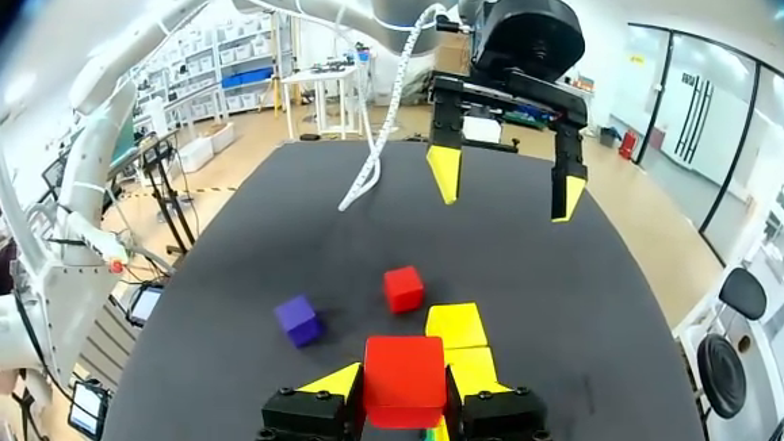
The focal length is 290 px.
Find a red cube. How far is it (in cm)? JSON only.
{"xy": [404, 287], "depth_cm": 26.4}
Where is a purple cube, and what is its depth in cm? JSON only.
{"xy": [295, 314], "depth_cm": 23.3}
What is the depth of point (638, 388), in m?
0.212
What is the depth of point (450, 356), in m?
0.153
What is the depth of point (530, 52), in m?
0.150
